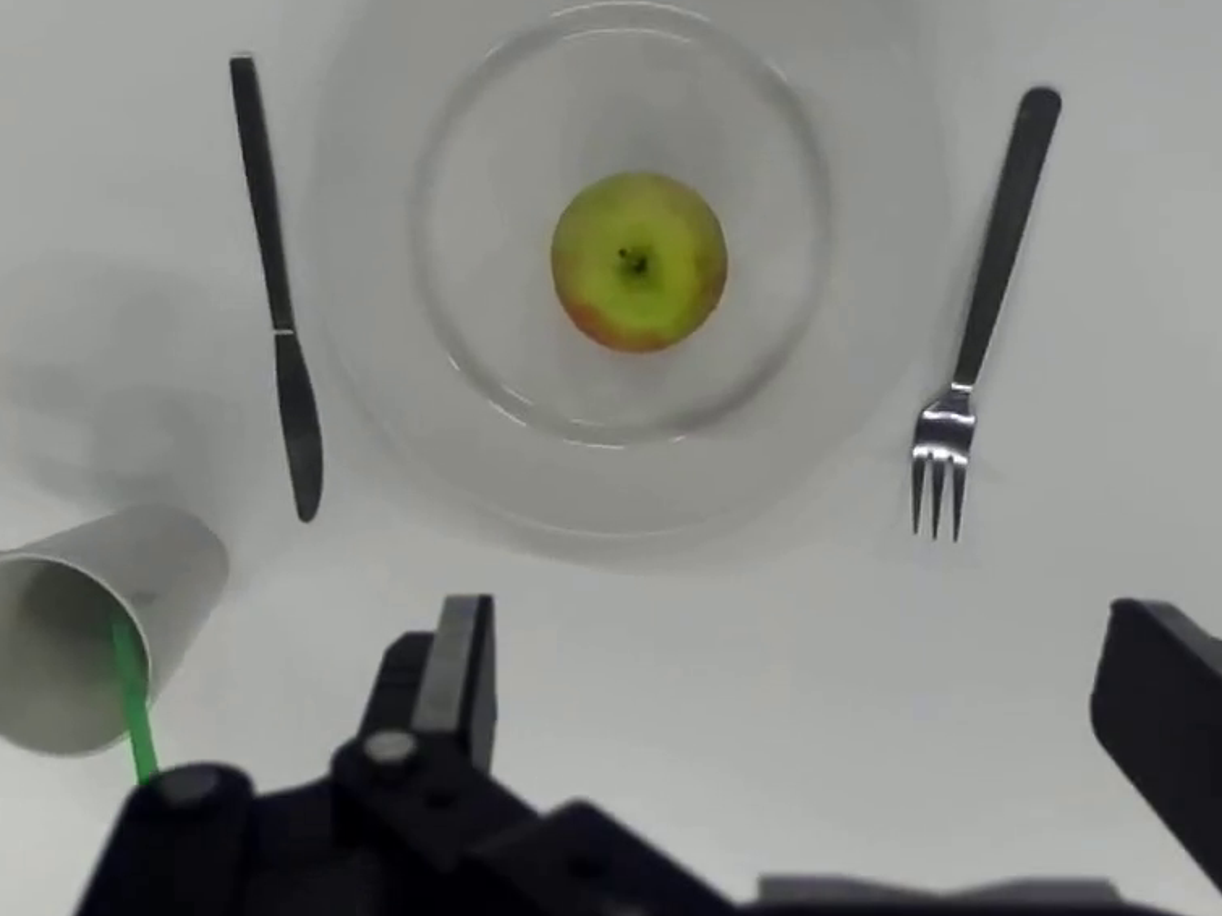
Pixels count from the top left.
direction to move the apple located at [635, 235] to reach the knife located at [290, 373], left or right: left
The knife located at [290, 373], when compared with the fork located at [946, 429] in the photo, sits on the left.
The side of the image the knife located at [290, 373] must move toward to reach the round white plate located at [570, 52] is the right.
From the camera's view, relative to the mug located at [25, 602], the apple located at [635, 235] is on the right.
